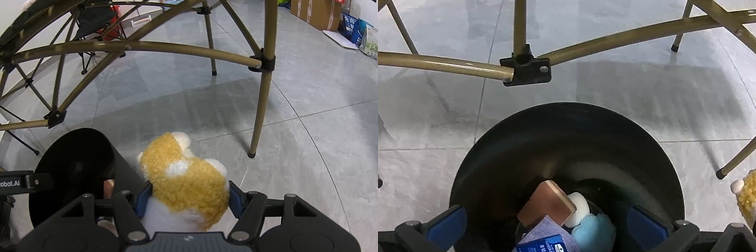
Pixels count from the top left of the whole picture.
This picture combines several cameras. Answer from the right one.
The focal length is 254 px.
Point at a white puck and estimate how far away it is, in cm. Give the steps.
Pixel: (580, 205)
Opposite edges: (576, 226), (580, 193)
Apparent span = √((580 − 576)² + (226 − 193)²) = 33 px
True span ≈ 5.8 cm
Depth = focal length × true span / apparent span = 254 × 5.8 / 33 = 44.6 cm
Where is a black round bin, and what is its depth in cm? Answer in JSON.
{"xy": [494, 150], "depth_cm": 27.5}
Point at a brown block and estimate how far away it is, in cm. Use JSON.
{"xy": [545, 202], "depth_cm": 41.3}
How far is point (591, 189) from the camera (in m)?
0.433
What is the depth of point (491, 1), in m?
0.861
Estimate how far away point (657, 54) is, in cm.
68.4
